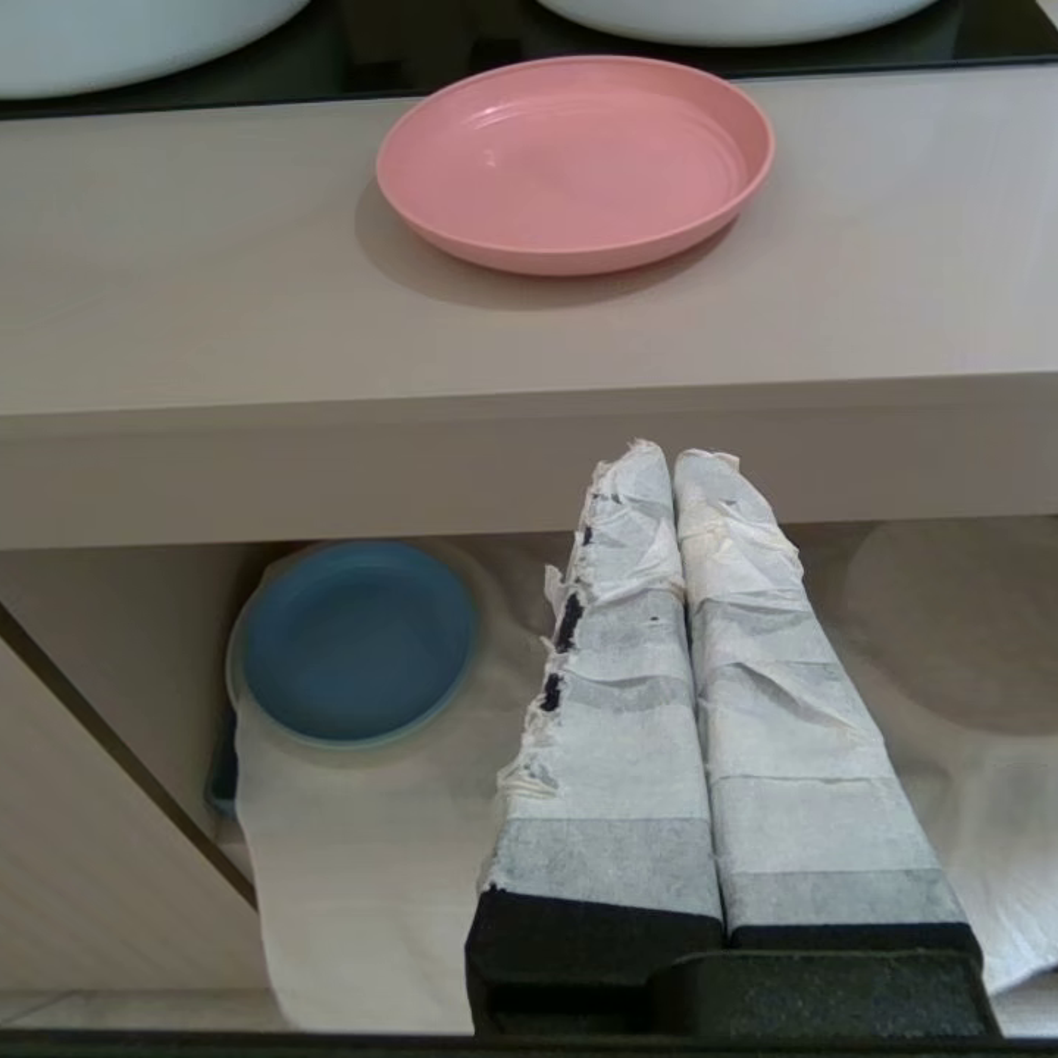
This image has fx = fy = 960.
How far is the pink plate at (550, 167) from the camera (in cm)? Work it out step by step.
Real size ≈ 19.8 cm
Endpoints: (378, 179), (772, 152)
Size in pixels = √((772 − 378)² + (179 − 152)²) = 395 px
Depth = focal length × real size / size in pixels = 960 × 19.8 / 395 = 48.1 cm
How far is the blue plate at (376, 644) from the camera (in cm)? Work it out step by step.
Real size ≈ 19.9 cm
Endpoints: (243, 644), (473, 644)
Size in pixels = 473 − 243 = 230 px
Depth = focal length × real size / size in pixels = 960 × 19.9 / 230 = 83.1 cm
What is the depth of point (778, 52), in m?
0.592
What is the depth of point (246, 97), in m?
0.589
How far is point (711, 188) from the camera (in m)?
0.488
